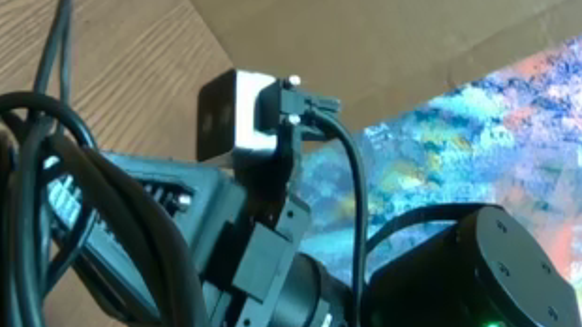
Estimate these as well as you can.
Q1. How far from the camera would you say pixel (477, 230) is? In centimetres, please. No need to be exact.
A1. ~25 cm

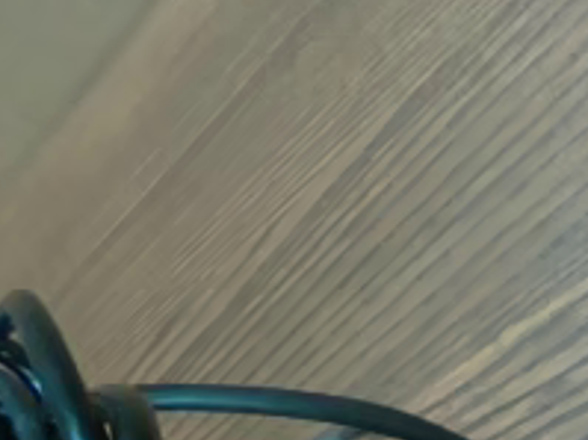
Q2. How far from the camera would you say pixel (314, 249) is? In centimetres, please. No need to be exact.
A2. ~40 cm

